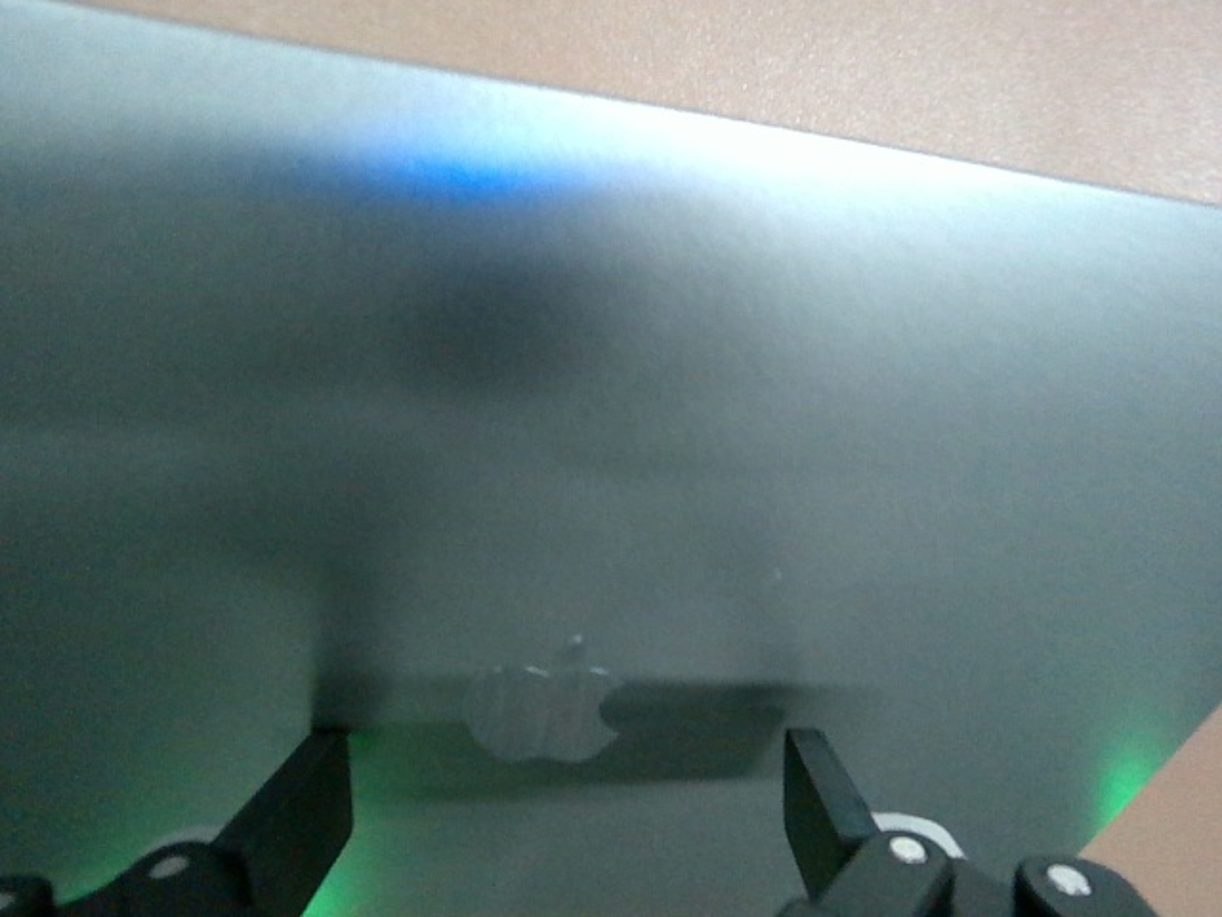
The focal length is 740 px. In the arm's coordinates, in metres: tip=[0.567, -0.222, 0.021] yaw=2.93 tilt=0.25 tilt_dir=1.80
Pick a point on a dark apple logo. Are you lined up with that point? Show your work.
Dark apple logo: at (545, 705)
Where the gripper would land: (569, 734)
Offset right in the image ~ -0.005 m
Offset up in the image ~ 0.009 m
Image right, in the arm's axes = (cos(yaw), sin(yaw)) = (cos(2.93), sin(2.93)) = (-0.978, 0.210)
Image up, in the arm's axes = (-sin(yaw), cos(yaw)) = (-0.210, -0.978)
Move = offset right * image right + offset up * image up = -0.005 * (-0.978, 0.210) + 0.009 * (-0.210, -0.978) = (0.003, -0.010) m
New position = tip + move = (0.567, -0.222) + (0.003, -0.010) = (0.570, -0.232) m
Length of the move = sqrt(0.003**2 + (-0.010)**2) = 0.010 m
Lined up (within 0.02 m)? 0.010 < 0.02, so yes
